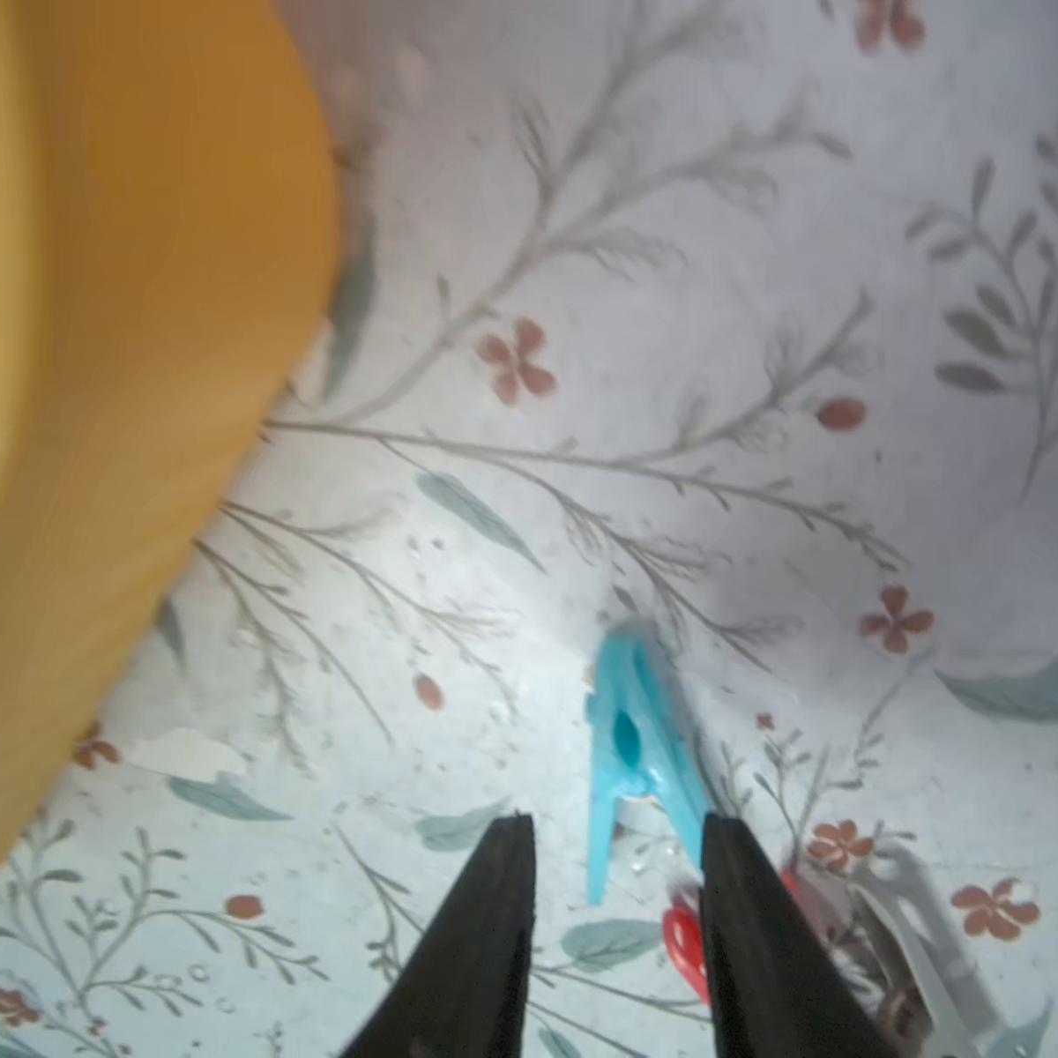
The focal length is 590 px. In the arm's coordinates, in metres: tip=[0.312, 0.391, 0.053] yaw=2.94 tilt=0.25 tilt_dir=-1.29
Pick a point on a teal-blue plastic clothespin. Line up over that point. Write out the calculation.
Teal-blue plastic clothespin: pixel (643, 762)
Spot straight below the gripper: (632, 765)
Error right in the picture ≈ 0.002 m
Error up in the picture ≈ 0.000 m
Picture right, in the arm's axes = (cos(yaw), sin(yaw)) = (cos(2.94), sin(2.94)) = (-0.980, 0.200)
Picture up, in the arm's axes = (-sin(yaw), cos(yaw)) = (-0.200, -0.980)
Move = error right * picture right + error up * picture up = 0.002 * (-0.980, 0.200) + 0.000 * (-0.200, -0.980) = (-0.002, 0.000) m
New position = tip + move = (0.312, 0.391) + (-0.002, 0.000) = (0.310, 0.391) m
Length of the move = sqrt((-0.002)^2 + 0.000^2) = 0.002 m
Lined up already (within 0.02 m)? 0.002 < 0.02, so yes
